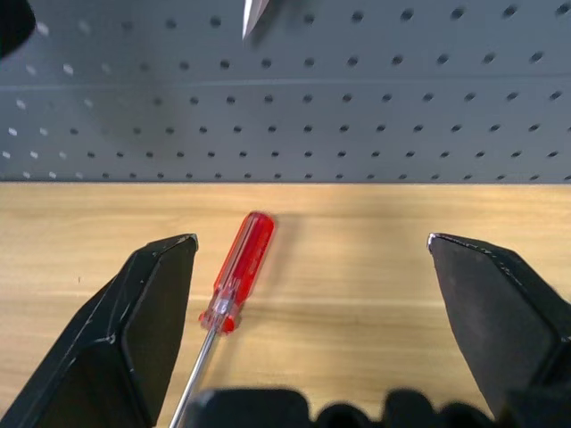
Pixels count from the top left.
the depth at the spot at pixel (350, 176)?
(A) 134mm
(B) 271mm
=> B
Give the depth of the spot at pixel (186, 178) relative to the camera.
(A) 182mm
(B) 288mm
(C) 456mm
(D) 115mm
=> B
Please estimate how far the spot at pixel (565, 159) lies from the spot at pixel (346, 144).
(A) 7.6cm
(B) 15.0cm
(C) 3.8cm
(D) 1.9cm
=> B
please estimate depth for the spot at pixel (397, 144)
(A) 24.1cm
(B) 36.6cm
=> A
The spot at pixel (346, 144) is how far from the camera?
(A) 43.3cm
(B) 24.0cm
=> B
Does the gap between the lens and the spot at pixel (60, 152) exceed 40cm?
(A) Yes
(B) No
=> B
